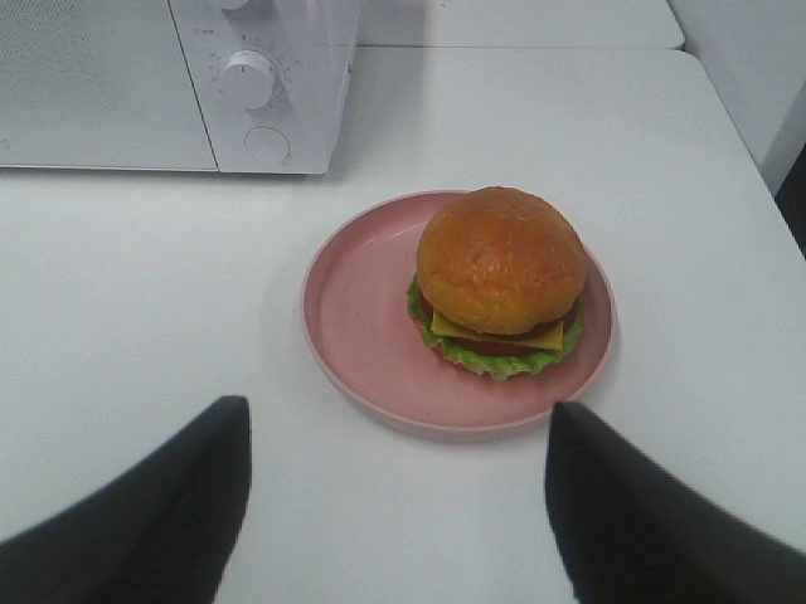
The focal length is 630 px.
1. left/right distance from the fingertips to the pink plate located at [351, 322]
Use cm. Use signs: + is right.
-3.0
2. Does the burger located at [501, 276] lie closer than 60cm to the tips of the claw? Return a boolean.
True
